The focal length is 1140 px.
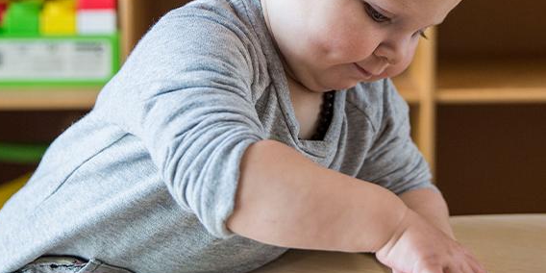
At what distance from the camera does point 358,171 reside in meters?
1.13

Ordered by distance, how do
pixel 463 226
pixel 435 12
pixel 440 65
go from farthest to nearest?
pixel 440 65 → pixel 463 226 → pixel 435 12

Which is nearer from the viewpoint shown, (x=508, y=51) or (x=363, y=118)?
(x=363, y=118)

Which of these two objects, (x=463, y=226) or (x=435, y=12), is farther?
(x=463, y=226)

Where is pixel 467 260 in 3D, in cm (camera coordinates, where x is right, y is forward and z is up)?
(14, 80, -9)

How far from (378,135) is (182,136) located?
0.39 metres

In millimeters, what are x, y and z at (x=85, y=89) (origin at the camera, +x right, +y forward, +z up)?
(-313, 1937, 79)

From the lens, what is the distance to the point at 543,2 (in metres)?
2.30

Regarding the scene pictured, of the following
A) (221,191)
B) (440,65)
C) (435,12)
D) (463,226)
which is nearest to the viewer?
(221,191)

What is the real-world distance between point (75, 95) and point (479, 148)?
91 centimetres

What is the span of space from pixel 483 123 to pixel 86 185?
1493mm

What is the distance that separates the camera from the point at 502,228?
1.07 meters

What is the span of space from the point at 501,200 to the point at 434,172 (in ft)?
0.64

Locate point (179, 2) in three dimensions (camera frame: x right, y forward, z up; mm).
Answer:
(-186, 2275, 267)

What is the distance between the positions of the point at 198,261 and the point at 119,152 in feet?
0.38

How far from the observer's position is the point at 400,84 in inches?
77.6

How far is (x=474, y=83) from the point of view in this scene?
1991mm

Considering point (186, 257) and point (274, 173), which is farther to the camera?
point (186, 257)

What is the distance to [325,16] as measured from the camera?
941 millimetres

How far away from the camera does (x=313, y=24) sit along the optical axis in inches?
37.6

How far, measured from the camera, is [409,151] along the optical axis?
115cm

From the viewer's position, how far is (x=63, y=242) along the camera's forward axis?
978mm

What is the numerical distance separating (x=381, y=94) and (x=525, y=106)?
4.21ft
